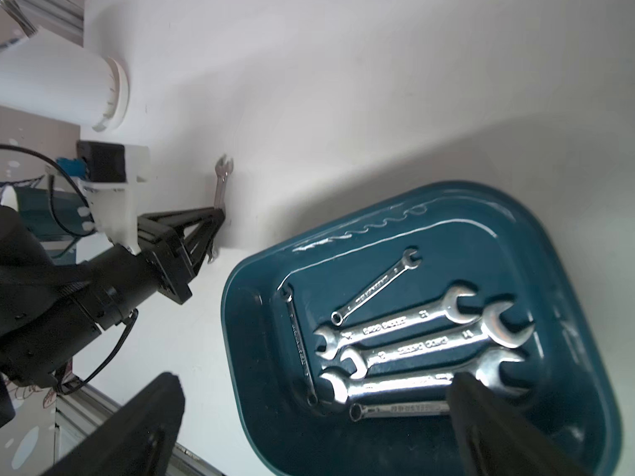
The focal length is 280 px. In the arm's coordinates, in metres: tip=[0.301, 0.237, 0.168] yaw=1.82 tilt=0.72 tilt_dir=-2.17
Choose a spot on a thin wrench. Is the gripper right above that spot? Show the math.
Thin wrench: at (430, 408)
Going straight down, the gripper lands at: (411, 301)
Gap right in the image ~ 0.013 m
Gap up in the image ~ -0.076 m
Image right, in the arm's axes = (cos(yaw), sin(yaw)) = (cos(1.82), sin(1.82)) = (-0.247, 0.969)
Image up, in the arm's axes = (-sin(yaw), cos(yaw)) = (-0.969, -0.247)
Move = gap right * image right + gap up * image up = 0.013 * (-0.247, 0.969) + (-0.076) * (-0.969, -0.247) = (0.070, 0.031) m
New position = tip + move = (0.301, 0.237) + (0.070, 0.031) = (0.371, 0.268) m
Length of the move = sqrt(0.070**2 + 0.031**2) = 0.077 m
Lined up (within 0.02 m)? 0.077 >= 0.02, so no
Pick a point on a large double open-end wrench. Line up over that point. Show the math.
Large double open-end wrench: at (485, 327)
Going straight down, the gripper lands at: (411, 301)
Gap right in the image ~ 0.051 m
Gap up in the image ~ -0.013 m
Image right, in the arm's axes = (cos(yaw), sin(yaw)) = (cos(1.82), sin(1.82)) = (-0.247, 0.969)
Image up, in the arm's axes = (-sin(yaw), cos(yaw)) = (-0.969, -0.247)
Move = gap right * image right + gap up * image up = 0.051 * (-0.247, 0.969) + (-0.013) * (-0.969, -0.247) = (0.000, 0.053) m
New position = tip + move = (0.301, 0.237) + (0.000, 0.053) = (0.301, 0.290) m
Length of the move = sqrt(0.000**2 + 0.053**2) = 0.053 m
Lined up before the move (within 0.02 m)? 0.053 >= 0.02, so no
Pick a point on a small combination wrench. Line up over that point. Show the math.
Small combination wrench: at (285, 291)
Going straight down, the gripper lands at: (411, 301)
Gap right in the image ~ -0.125 m
Gap up in the image ~ -0.003 m
Image right, in the arm's axes = (cos(yaw), sin(yaw)) = (cos(1.82), sin(1.82)) = (-0.247, 0.969)
Image up, in the arm's axes = (-sin(yaw), cos(yaw)) = (-0.969, -0.247)
Move = gap right * image right + gap up * image up = -0.125 * (-0.247, 0.969) + (-0.003) * (-0.969, -0.247) = (0.034, -0.120) m
New position = tip + move = (0.301, 0.237) + (0.034, -0.120) = (0.335, 0.117) m
Length of the move = sqrt(0.034**2 + (-0.120)**2) = 0.125 m
Lined up before the move (within 0.02 m)? 0.125 >= 0.02, so no
